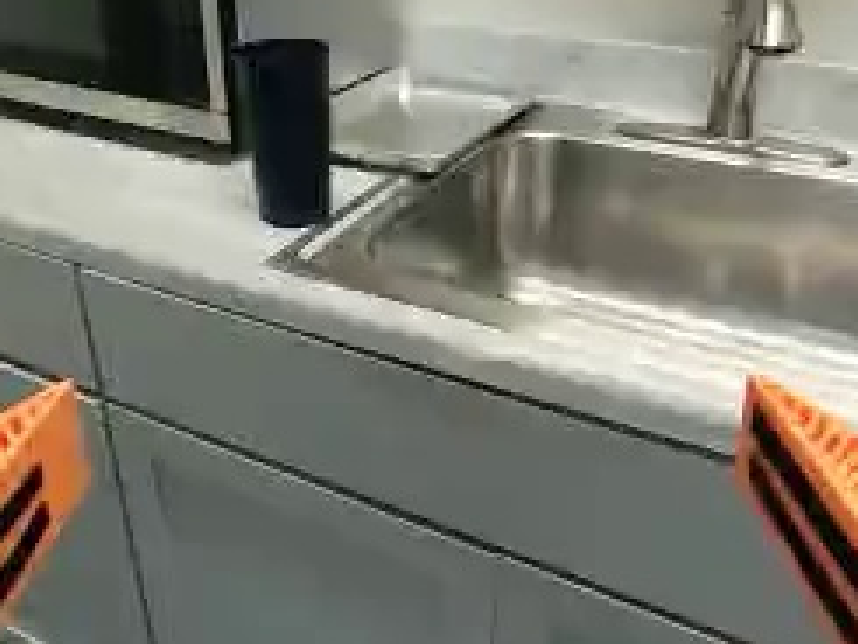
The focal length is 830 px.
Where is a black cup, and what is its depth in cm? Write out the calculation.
Pixel: (281, 71)
Endpoints: (280, 39), (290, 224)
Size in the image = sqrt((290 - 280)^2 + (224 - 39)^2) = 185 px
Real size ≈ 16.2 cm
Distance = focal length * real size / size in the image = 830 * 16.2 / 185 = 72.7 cm
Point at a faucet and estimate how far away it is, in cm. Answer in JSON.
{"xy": [758, 19], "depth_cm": 72.1}
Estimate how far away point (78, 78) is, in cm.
92.7
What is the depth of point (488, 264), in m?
0.98
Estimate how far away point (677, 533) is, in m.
0.56
